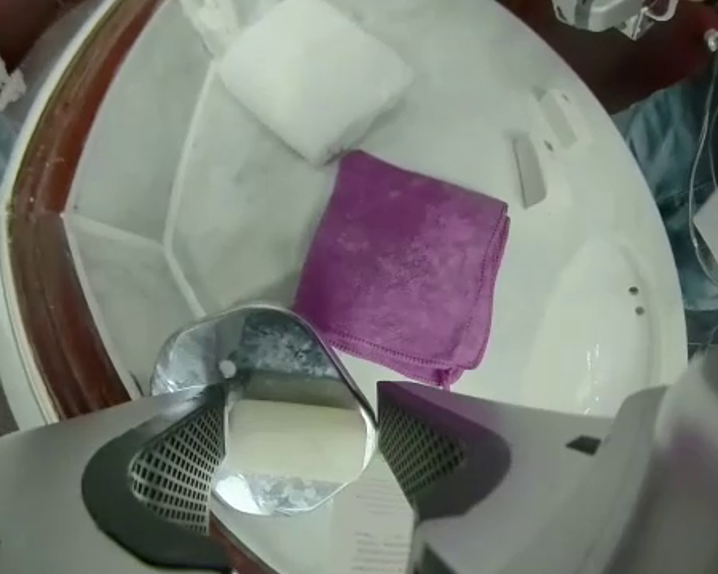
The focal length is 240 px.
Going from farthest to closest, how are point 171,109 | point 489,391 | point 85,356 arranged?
point 489,391, point 171,109, point 85,356

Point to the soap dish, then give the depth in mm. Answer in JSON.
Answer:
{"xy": [248, 348], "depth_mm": 96}

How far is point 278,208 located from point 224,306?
93 millimetres

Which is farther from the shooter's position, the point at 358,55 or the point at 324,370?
the point at 358,55

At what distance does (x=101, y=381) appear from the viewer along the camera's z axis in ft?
0.20

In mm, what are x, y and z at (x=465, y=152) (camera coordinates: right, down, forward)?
(106, -123, 208)

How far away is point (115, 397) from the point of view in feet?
0.21

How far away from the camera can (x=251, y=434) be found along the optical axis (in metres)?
0.10

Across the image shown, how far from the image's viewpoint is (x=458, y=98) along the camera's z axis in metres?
0.21

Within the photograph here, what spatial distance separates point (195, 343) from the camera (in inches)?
3.57

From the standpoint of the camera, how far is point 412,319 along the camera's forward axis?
183mm

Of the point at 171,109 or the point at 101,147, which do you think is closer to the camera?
the point at 101,147

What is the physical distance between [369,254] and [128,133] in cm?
19.4

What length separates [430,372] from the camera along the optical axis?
0.19 metres

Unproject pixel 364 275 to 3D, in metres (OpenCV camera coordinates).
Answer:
(0.004, -0.009, 0.176)

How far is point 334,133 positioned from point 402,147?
0.08m

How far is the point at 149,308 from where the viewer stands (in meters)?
0.11

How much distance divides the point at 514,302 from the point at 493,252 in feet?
0.18
